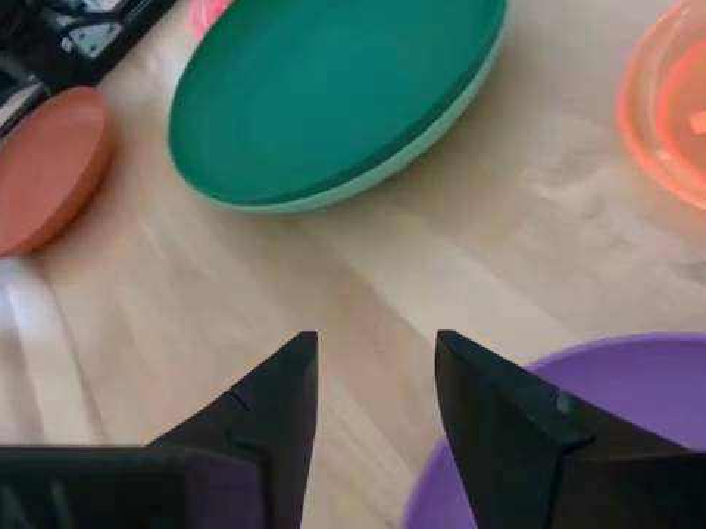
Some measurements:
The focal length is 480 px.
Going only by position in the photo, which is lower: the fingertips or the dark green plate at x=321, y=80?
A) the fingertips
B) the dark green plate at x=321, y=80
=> A) the fingertips
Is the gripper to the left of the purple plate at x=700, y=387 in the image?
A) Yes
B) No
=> A) Yes
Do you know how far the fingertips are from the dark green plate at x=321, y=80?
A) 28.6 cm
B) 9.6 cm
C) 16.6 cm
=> A) 28.6 cm
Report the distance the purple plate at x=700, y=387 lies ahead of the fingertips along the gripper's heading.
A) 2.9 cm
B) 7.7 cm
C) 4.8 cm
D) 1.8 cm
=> C) 4.8 cm
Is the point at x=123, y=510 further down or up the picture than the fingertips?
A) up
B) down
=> B) down
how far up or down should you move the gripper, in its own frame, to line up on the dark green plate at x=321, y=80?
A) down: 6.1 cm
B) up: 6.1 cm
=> B) up: 6.1 cm
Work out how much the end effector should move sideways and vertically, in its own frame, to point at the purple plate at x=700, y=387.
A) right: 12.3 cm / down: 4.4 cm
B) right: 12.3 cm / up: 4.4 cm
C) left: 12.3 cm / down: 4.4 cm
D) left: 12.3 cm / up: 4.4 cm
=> A) right: 12.3 cm / down: 4.4 cm
